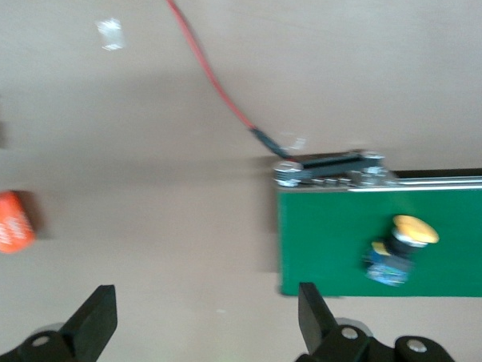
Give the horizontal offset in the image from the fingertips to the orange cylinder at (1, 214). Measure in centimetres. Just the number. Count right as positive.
-31.1
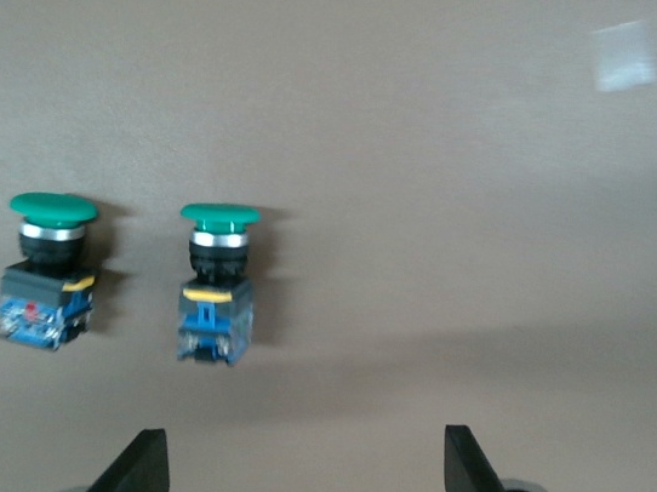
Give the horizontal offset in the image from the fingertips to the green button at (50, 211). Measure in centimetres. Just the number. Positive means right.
-13.4
